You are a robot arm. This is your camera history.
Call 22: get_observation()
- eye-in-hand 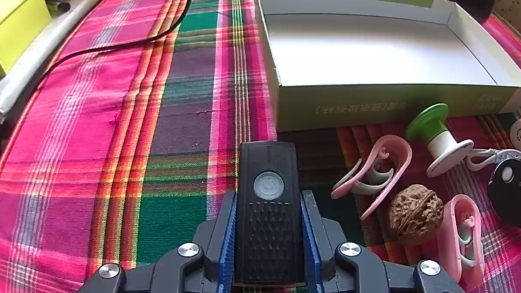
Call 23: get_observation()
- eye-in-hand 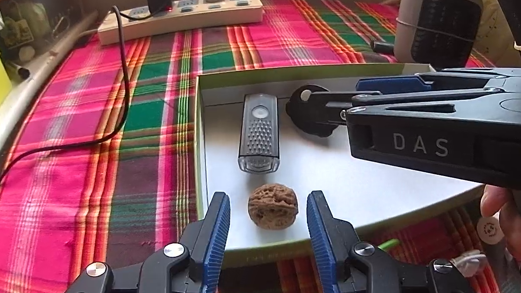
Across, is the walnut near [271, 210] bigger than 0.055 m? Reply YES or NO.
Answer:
NO
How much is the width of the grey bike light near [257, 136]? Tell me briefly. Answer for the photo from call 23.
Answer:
0.026 m wide.
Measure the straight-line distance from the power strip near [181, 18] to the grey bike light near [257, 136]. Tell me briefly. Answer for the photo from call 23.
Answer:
~0.256 m
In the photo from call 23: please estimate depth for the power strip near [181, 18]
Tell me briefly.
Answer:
About 0.341 m from the camera.
